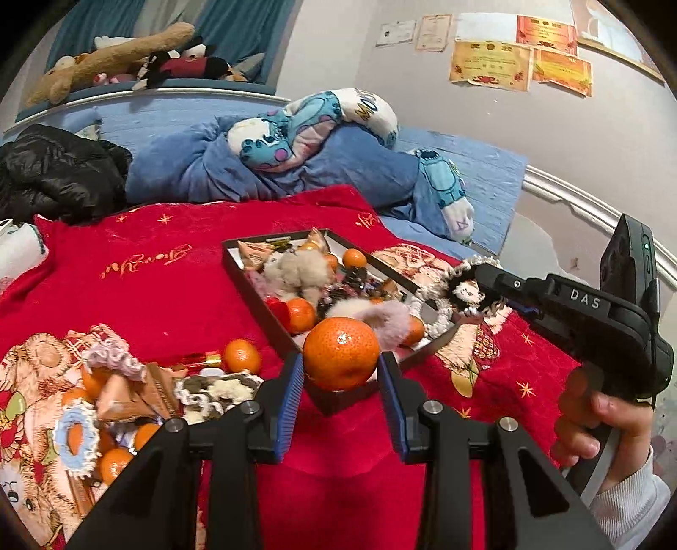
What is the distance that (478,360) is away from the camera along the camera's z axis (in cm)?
30.4

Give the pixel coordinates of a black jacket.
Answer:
[55, 169]

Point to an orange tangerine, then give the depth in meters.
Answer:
[341,353], 0.114 meters

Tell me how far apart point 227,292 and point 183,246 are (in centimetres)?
18.5

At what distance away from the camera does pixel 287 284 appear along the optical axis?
0.303 m

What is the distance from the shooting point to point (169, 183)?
557mm

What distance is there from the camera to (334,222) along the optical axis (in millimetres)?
600

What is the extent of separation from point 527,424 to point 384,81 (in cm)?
150.2

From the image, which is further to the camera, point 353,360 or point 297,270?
point 297,270

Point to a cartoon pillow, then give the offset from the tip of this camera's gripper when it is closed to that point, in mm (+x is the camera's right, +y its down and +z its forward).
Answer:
(296,131), offset (-125, -505, 526)

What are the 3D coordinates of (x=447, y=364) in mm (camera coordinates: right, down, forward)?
(133, 91, 293)

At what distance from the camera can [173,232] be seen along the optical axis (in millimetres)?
456

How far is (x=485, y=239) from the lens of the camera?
85.4cm

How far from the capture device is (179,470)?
0.047m

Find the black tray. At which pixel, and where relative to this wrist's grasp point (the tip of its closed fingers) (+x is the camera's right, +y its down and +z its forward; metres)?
(274, 324), offset (-0.065, -0.001, 0.123)

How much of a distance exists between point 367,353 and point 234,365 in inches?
5.95

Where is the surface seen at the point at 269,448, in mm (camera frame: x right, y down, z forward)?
(-20, 46, 63)

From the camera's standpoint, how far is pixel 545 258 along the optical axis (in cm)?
67.3

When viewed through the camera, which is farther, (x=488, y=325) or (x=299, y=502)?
(x=488, y=325)

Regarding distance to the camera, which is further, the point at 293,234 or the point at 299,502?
the point at 293,234

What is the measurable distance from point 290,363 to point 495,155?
1021mm
